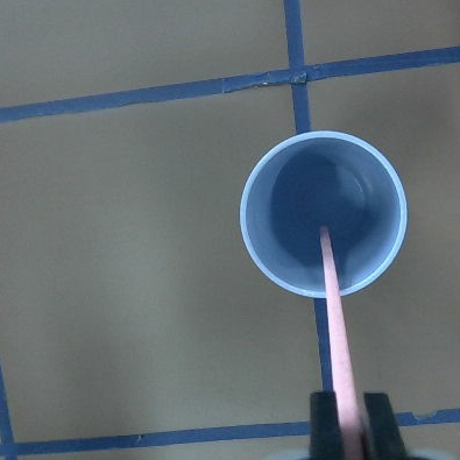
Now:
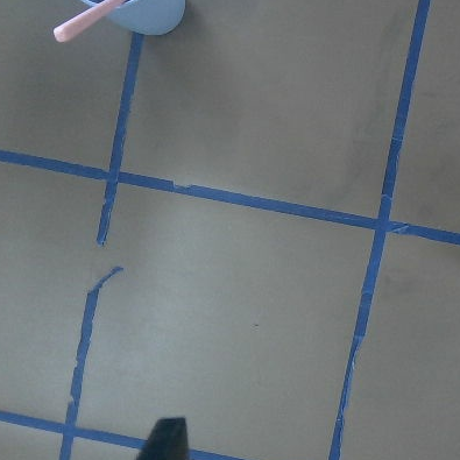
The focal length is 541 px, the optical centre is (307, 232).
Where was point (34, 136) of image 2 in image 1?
[221, 403]
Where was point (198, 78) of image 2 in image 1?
[408, 278]
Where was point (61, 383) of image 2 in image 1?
out of view
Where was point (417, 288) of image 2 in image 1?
out of view
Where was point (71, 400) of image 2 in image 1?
out of view
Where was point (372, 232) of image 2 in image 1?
out of view
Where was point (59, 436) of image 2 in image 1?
out of view
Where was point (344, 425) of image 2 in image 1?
out of view
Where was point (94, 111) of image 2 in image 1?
[287, 353]
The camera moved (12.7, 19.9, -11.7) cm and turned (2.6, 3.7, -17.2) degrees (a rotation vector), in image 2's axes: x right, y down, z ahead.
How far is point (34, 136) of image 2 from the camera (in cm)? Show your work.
Same point in image 1: (221, 403)
Lens distortion: small
Corrected for the turn = (221, 403) rotated by (-2.6, -3.7, 17.2) degrees = (132, 393)
Parallax in y = 393 − 136 = 257 px
Pixels from centre = 393 − 232 = 161 px
Depth = (focal length × move down − pixels from centre × move ahead) ÷ parallax = (541 × 19.9 − 161 × (-11.7)) ÷ 257 = (10765.9 − (-1883.7)) ÷ 257 = 12649.6 ÷ 257 = 49.2 cm
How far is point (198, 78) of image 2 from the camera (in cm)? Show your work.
Same point in image 1: (408, 278)
Lens distortion: small
Corrected for the turn = (408, 278) rotated by (-2.6, -3.7, 17.2) degrees = (352, 325)
Parallax in y = 325 − 78 = 247 px
Pixels from centre = 325 − 232 = 93 px
Depth = (focal length × move down − pixels from centre × move ahead) ÷ parallax = (541 × 19.9 − 93 × (-11.7)) ÷ 247 = (10765.9 − (-1088.1)) ÷ 247 = 11854 ÷ 247 = 48.0 cm
